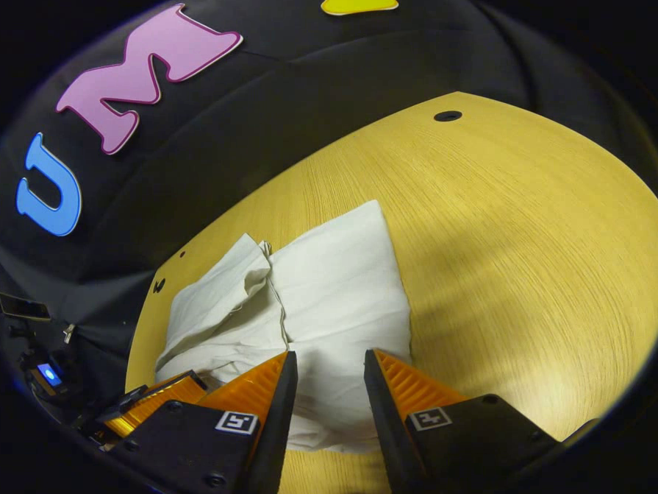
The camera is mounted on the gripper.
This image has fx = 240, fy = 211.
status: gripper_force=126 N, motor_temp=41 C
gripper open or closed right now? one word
Open
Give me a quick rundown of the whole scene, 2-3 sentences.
A piece of white fabric, partly folded over, lies on a light wood-grain tabletop in front of the gripper. Behind the table is a black covering with colourful letters on it, including a blue U and a pink M. The gripper's black and orange fingers come in from the bottom of the view.
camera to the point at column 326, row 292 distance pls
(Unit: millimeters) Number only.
223
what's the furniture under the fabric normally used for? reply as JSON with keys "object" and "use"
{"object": "table", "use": "holding items or working on"}
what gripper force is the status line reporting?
The reported gripper force is 126 N.
